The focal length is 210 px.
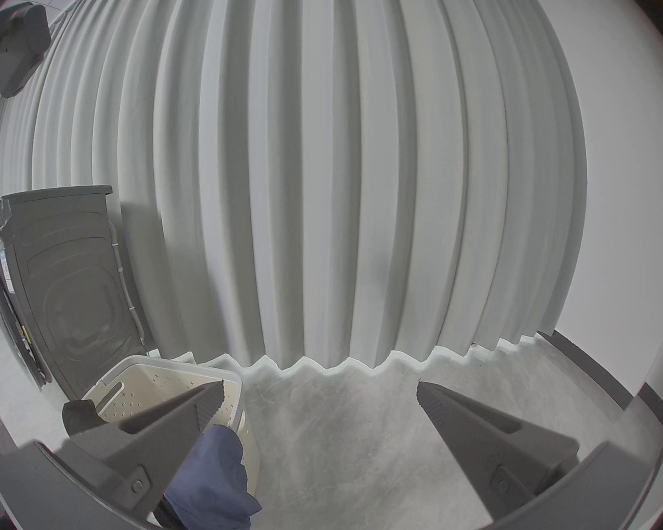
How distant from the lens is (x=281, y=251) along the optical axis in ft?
2.299

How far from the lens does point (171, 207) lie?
2.047 feet

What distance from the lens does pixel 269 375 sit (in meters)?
0.814

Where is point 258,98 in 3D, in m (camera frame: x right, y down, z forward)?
(-0.234, -0.565, 0.571)

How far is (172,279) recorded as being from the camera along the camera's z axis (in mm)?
677

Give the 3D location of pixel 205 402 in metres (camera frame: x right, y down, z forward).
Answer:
(-0.059, 0.064, 0.075)

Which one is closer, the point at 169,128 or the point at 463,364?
the point at 169,128

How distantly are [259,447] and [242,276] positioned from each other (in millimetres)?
600

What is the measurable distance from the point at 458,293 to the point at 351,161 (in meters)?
0.698

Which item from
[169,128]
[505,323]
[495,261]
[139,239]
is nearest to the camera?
[169,128]

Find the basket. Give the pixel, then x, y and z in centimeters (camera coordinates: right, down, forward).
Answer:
(163, 381), at (-44.5, 30.7, 40.3)

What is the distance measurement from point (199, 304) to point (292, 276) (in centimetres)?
42.2

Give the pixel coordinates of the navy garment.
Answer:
(211, 485)

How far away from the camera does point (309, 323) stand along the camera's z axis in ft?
2.714

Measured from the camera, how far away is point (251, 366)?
0.846 m

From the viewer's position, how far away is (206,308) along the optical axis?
0.782 meters

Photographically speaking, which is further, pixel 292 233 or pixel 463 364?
pixel 463 364

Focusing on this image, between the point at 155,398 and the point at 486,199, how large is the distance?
4.374 feet

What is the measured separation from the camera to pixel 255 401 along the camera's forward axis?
671 mm
